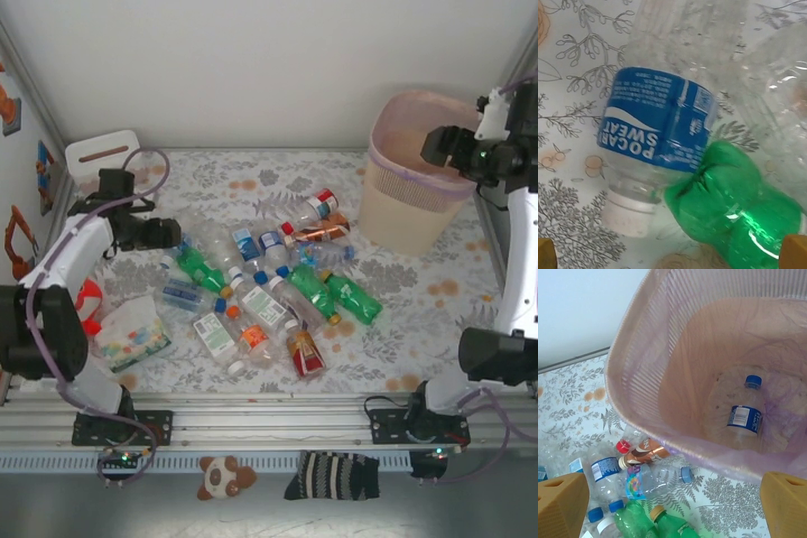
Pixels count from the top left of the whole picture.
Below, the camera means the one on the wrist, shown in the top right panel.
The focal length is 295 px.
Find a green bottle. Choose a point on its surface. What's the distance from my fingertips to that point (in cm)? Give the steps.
Where the fingertips would meet: pixel (667, 251), depth ≈ 9.3 cm
Green bottle: pixel (740, 217), depth ≈ 16.9 cm
Forward = object depth - fingertip depth = 16.9 - 9.3 = 7.6 cm
Right of the fingertips ≈ 4.4 cm
Down from the fingertips ≈ 0.8 cm
Straight-line distance = sqrt(forward^2 + right^2 + down^2) = sqrt(7.6^2 + 4.4^2 + 0.8^2) = 8.8 cm
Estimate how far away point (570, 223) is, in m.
0.20
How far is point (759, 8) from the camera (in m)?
0.23
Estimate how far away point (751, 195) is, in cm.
17.3
